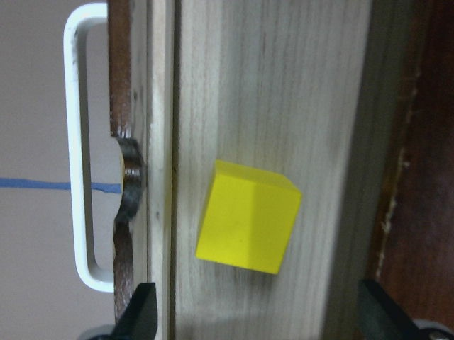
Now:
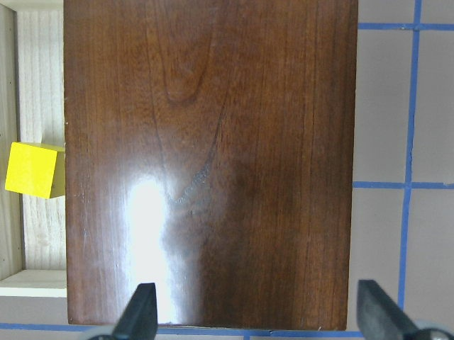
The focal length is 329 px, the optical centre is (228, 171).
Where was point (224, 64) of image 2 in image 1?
out of view
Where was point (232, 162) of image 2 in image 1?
out of view
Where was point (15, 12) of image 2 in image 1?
out of view
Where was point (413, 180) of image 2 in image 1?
out of view
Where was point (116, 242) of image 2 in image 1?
out of view
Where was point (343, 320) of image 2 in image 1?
out of view
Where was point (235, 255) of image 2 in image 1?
out of view
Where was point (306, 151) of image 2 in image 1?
out of view
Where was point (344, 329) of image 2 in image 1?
out of view
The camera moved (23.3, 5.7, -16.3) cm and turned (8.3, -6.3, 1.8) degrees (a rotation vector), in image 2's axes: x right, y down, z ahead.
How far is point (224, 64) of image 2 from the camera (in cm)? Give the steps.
In image 1: out of view, so can't triangulate
Depth by eye ~ 28.9 cm
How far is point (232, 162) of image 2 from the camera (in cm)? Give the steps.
In image 1: out of view, so can't triangulate
Depth by eye ~ 29.4 cm
